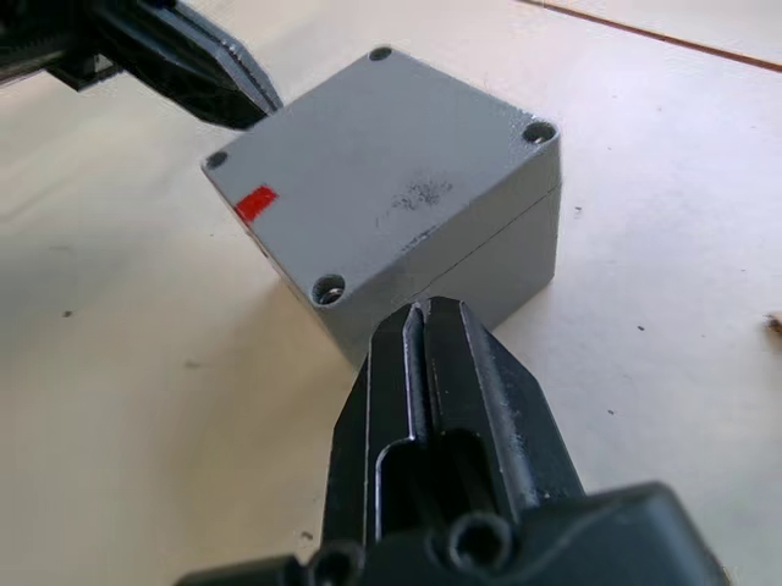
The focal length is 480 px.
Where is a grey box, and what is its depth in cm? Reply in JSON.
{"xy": [400, 186], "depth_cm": 11.0}
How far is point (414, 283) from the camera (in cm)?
11.0
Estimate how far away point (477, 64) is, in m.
0.221
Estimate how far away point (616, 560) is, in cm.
4.4
